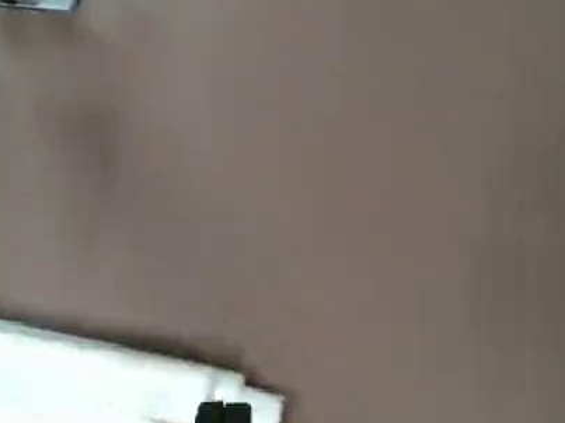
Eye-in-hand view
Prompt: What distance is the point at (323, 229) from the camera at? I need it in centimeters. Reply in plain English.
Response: From the viewpoint of this photo, the point at (323, 229) is 32.2 centimeters away.

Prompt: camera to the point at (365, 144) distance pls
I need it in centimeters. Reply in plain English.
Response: The distance between the lens and the point at (365, 144) is 32.7 centimeters.

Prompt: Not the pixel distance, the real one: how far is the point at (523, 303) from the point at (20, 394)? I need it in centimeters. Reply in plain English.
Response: Measured point to point, the point at (523, 303) and the point at (20, 394) are 29.8 centimeters apart.

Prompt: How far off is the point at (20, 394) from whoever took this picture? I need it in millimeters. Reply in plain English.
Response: In camera coordinates, the point at (20, 394) has a depth of 313 millimeters.

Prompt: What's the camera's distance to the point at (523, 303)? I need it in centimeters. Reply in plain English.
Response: The point at (523, 303) sits 30.6 centimeters from the camera.

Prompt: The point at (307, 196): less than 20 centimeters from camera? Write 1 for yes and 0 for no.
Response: 0

